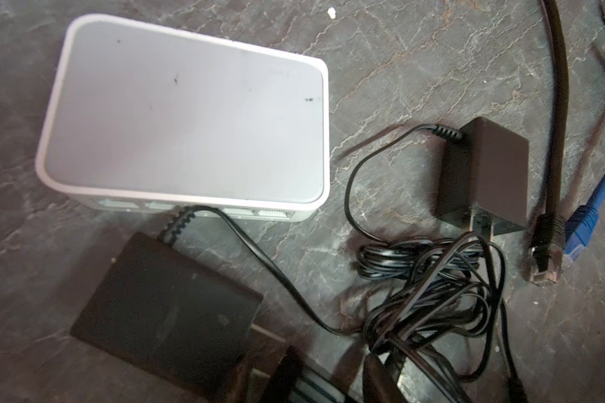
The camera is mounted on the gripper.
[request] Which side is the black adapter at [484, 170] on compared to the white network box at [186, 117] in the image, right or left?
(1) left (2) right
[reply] 2
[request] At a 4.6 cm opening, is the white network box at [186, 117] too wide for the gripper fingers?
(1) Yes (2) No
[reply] 1
